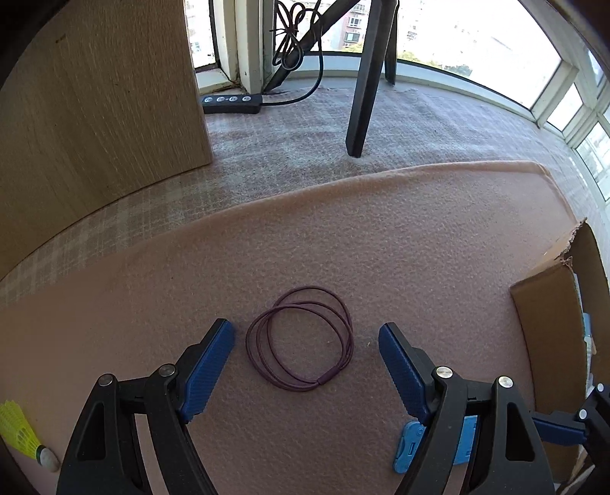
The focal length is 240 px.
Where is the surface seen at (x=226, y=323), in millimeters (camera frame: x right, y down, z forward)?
(-39, 31, 107)

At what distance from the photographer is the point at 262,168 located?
0.162 m

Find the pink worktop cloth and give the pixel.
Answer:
(343, 236)

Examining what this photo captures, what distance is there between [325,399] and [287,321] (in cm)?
4.7

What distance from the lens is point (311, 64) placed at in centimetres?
21.9

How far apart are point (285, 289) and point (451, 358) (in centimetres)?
11.4

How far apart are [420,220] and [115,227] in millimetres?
229

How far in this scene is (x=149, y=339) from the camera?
0.358ft

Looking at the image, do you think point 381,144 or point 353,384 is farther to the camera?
point 381,144

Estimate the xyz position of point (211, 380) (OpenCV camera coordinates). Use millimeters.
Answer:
(-39, 51, 83)

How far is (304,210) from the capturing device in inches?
5.78

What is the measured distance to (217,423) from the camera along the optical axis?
9.6cm

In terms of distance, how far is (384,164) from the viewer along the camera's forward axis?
0.568 feet

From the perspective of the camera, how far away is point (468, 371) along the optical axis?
0.375 ft

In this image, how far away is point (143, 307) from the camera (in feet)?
0.380

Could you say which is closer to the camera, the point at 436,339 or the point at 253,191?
the point at 436,339

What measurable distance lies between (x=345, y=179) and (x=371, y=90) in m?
0.078

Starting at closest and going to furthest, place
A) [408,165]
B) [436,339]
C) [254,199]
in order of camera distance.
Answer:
[436,339]
[254,199]
[408,165]
